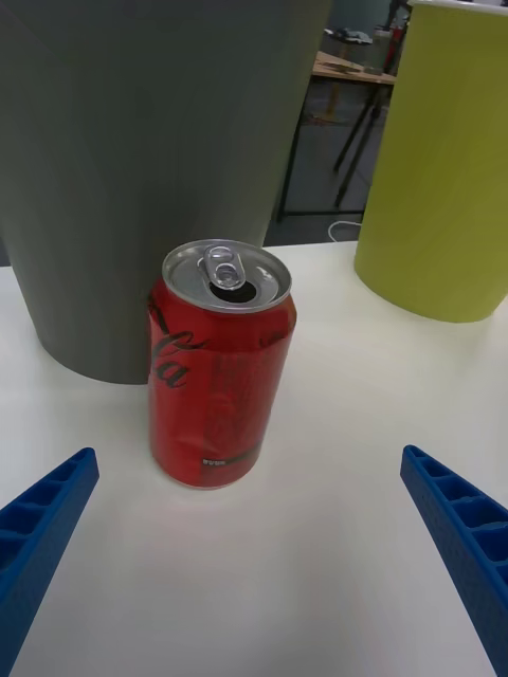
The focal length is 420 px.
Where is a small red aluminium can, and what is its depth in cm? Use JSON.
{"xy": [220, 365], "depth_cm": 16.7}
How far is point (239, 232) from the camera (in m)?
0.235
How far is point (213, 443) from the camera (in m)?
0.200
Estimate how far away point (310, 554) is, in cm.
21.1
